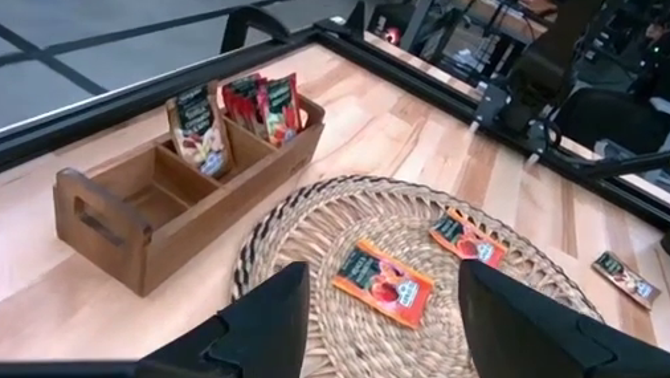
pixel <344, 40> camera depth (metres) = 0.741
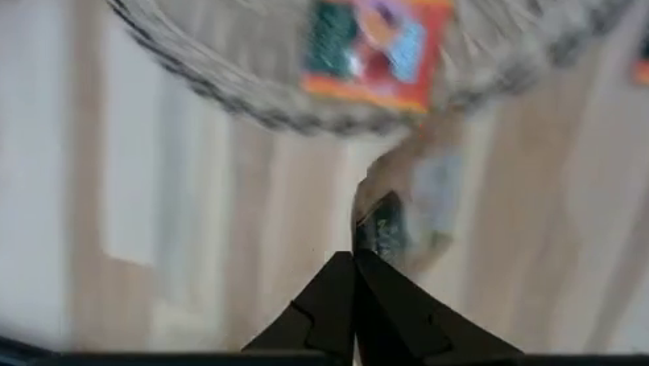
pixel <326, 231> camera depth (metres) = 0.289
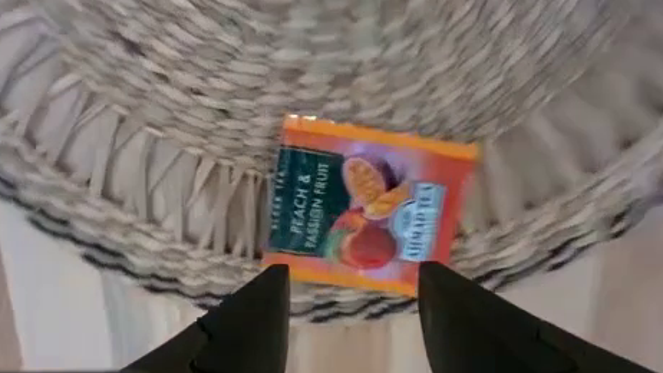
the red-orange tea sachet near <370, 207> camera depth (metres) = 0.191
